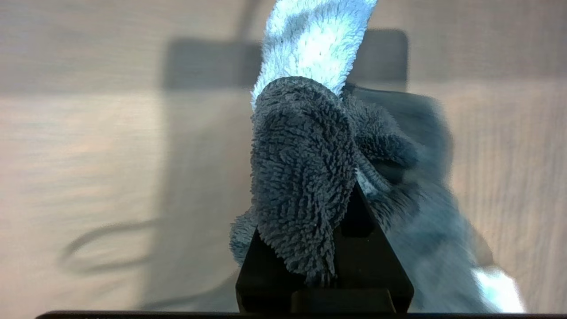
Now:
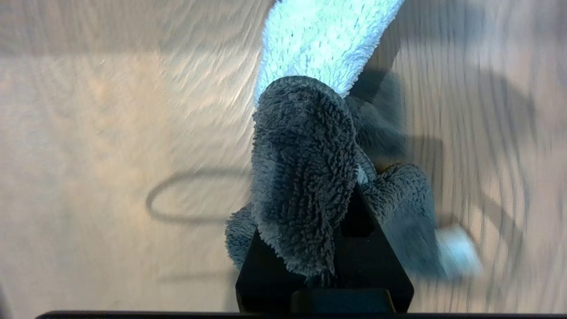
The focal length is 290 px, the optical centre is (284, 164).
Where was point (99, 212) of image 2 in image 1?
out of view
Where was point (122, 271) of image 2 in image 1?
out of view
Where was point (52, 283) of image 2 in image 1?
out of view
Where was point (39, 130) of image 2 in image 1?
out of view
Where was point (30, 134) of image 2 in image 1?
out of view
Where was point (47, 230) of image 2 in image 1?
out of view
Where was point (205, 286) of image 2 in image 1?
out of view
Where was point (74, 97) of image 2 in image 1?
out of view
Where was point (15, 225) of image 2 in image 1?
out of view
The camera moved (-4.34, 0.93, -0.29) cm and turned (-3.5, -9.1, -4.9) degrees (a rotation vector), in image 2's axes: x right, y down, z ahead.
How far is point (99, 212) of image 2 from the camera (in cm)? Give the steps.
Same point in image 1: out of view, so can't triangulate
Depth by eye ≈ 27.7 cm
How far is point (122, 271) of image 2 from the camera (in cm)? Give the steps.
Same point in image 1: out of view, so can't triangulate
Depth by eye ≈ 29.3 cm
